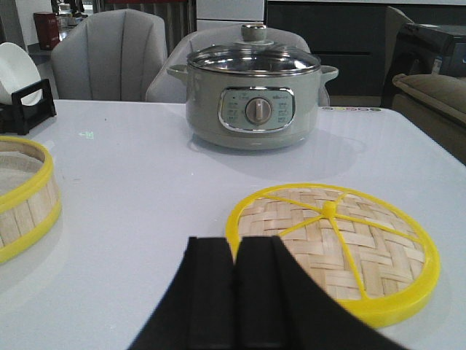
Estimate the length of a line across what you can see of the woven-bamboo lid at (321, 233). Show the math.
Real span ≈ 21.9 cm
Opposite edges: (249, 195), (432, 292)
Span in the image = √((432 − 249)² + (292 − 195)²) = 207 px
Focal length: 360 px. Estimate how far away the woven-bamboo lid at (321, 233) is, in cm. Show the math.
Depth = focal length × real span / span in the image = 360 × 21.9 / 207 = 38.1 cm
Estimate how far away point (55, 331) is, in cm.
29.8
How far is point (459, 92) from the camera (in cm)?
130.1
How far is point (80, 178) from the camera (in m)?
0.531
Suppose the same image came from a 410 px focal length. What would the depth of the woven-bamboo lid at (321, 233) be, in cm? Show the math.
Depth = focal length × real span / span in the image = 410 × 21.9 / 207 = 43.4 cm
